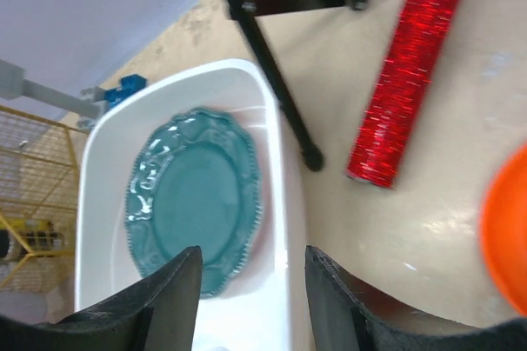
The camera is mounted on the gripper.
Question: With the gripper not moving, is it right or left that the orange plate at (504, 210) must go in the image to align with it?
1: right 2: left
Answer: 2

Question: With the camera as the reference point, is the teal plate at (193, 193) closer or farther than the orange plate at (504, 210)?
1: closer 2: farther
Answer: 2

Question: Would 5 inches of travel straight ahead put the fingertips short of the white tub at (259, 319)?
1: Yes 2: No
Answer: 2

